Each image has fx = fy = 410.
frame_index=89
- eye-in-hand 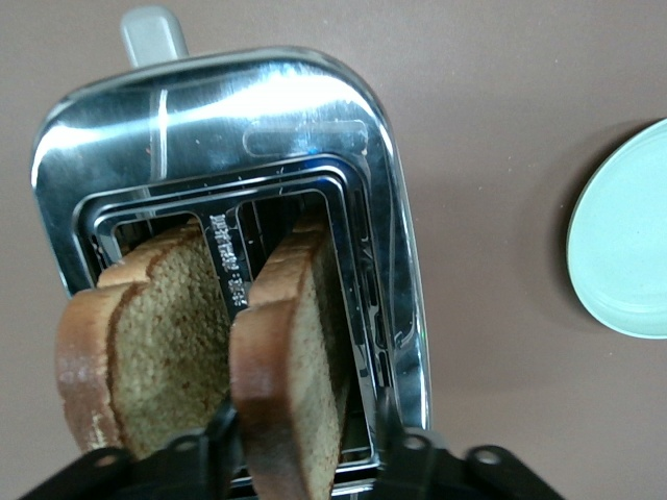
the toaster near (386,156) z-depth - 15.5 cm
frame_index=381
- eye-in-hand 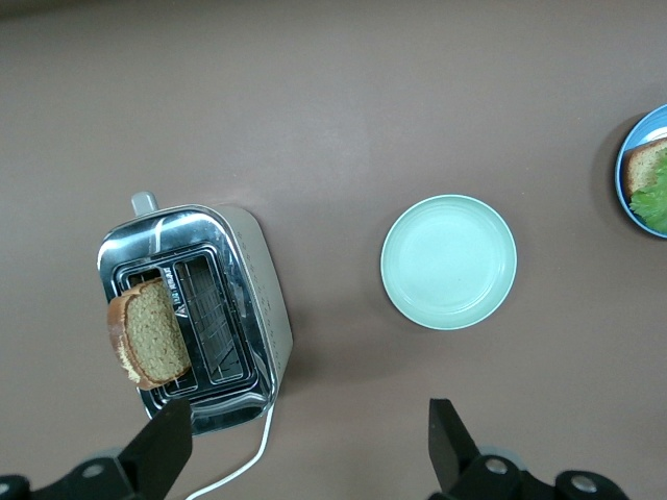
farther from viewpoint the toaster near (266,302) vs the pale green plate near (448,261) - the pale green plate
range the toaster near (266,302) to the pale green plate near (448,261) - 28.3 cm
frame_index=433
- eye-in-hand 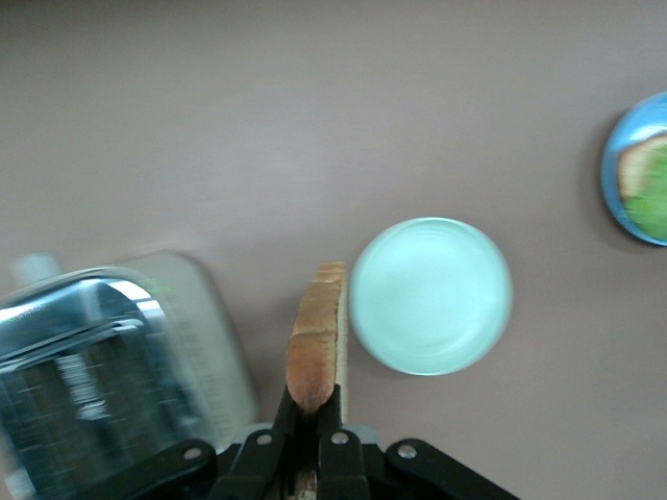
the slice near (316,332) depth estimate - 16.0 cm
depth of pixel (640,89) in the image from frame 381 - 58.0 cm
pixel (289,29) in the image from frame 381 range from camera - 56.8 cm
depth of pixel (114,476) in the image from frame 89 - 10.1 cm
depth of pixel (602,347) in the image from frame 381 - 62.3 cm
